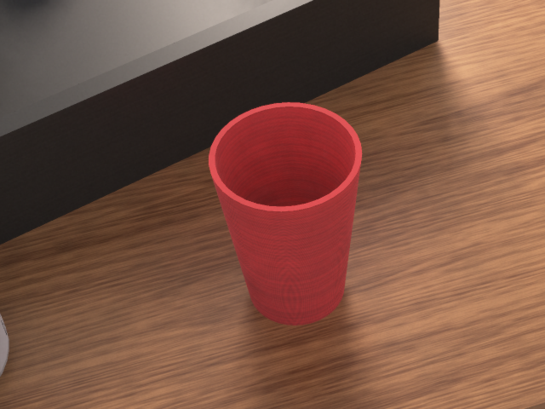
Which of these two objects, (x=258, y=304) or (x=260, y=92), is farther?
(x=260, y=92)

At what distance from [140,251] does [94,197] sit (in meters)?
0.051

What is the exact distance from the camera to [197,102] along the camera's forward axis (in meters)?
0.695

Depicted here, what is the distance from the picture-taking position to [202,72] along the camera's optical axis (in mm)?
683

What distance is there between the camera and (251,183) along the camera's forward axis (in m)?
0.618

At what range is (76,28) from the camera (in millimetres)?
807

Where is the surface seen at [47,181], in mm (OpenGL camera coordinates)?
(-126, 13, -672)

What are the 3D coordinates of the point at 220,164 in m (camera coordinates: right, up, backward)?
(-0.025, 0.019, -0.585)

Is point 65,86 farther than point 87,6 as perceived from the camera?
No

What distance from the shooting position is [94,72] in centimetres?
77.5

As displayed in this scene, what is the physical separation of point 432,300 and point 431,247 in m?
0.037

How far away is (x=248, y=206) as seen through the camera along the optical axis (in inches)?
21.72

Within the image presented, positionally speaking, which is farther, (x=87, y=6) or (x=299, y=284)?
(x=87, y=6)

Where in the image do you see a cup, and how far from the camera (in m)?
[289,173], 0.623 m

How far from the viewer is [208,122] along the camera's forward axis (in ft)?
2.330

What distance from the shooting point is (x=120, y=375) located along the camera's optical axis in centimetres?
61.5

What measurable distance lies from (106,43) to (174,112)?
0.128 m

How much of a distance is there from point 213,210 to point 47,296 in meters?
0.107
